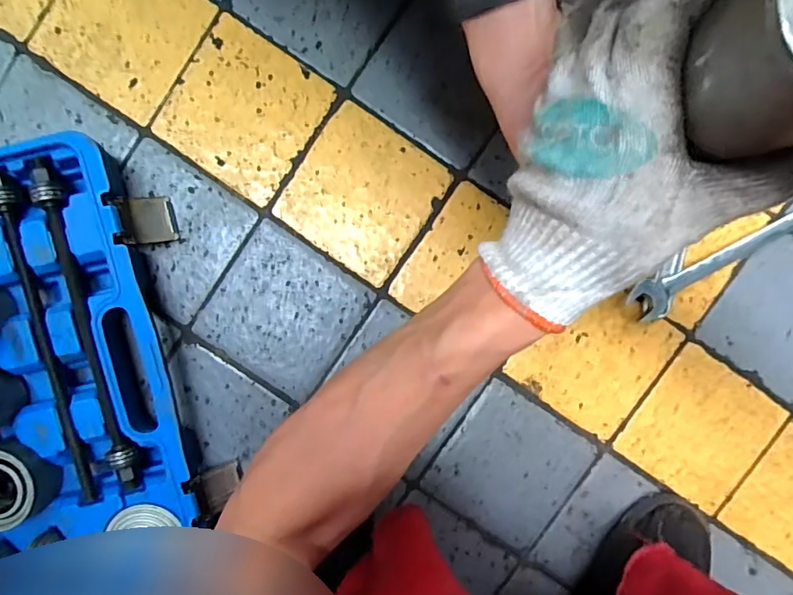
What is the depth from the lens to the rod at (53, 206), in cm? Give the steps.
Edges: (38, 157), (131, 490)
Real span across the line of sight ≈ 35.9 cm
Span in the image = √((131 − 38)² + (490 − 157)²) = 346 px
Focal length ≈ 480 px
Distance = focal length × real span ÷ span in the image = 480 × 35.9 ÷ 346 = 49.8 cm
